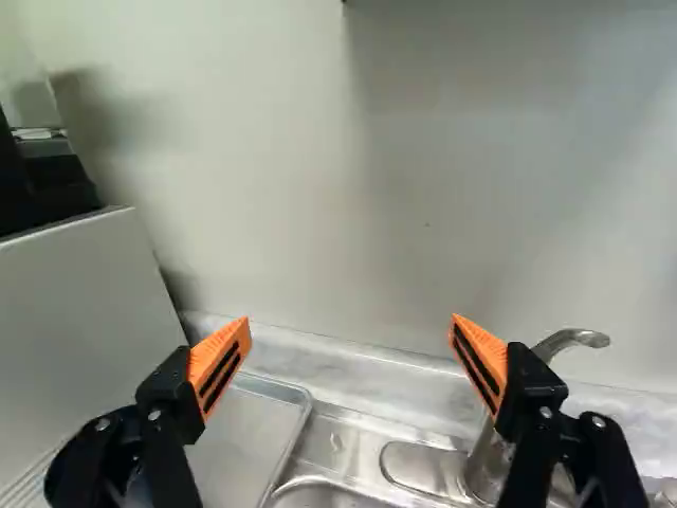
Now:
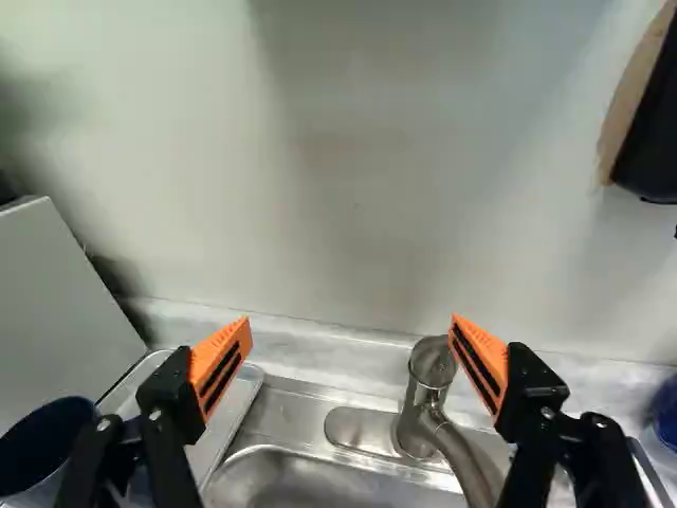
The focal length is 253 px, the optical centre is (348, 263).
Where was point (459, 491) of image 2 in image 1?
out of view
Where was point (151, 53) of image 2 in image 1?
[249, 83]
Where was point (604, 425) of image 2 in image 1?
on the gripper
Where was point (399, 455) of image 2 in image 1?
[468, 500]
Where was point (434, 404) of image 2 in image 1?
hidden
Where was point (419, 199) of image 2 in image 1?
[497, 219]
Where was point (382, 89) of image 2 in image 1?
[469, 113]
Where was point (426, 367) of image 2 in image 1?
hidden
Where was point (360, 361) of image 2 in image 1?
[416, 390]
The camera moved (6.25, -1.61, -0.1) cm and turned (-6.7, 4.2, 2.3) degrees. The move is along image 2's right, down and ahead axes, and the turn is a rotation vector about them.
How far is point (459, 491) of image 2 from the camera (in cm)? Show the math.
Same point in image 1: out of view, so can't triangulate
Depth by eye ≈ 31.0 cm
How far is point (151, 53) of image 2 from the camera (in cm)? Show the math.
Same point in image 1: (249, 83)
Lens distortion: too large to triangulate
Depth by eye ≈ 25.8 cm
